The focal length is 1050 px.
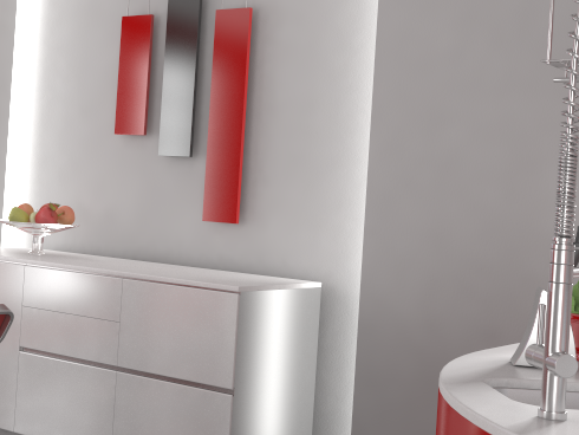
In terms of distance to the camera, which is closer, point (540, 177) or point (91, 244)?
point (540, 177)

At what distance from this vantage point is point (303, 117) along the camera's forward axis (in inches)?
185

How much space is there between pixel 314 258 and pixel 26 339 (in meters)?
1.35

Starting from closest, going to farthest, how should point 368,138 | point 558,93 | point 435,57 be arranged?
point 558,93 → point 435,57 → point 368,138

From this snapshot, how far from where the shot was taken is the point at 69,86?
18.1 feet

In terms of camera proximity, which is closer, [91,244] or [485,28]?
[485,28]

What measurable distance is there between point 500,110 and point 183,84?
66.0 inches

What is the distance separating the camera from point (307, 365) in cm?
450

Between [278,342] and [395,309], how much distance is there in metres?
0.50

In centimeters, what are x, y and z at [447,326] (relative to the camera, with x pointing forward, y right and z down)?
(408, 60, 42)

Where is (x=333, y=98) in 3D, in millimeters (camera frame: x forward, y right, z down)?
(4618, 193, -523)

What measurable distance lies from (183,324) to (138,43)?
5.46 ft

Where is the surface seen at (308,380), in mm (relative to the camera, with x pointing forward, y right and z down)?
(4513, 81, 692)

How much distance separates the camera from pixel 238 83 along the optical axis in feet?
15.9

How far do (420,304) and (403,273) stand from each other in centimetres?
14

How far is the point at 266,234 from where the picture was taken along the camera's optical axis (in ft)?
15.8

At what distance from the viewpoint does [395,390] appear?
4195 mm

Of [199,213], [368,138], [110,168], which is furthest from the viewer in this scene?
[110,168]

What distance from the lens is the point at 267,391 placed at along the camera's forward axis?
4.25m

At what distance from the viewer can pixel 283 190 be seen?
15.6ft

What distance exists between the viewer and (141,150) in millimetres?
5229

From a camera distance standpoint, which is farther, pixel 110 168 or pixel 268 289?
pixel 110 168

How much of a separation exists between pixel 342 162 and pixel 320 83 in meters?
0.37
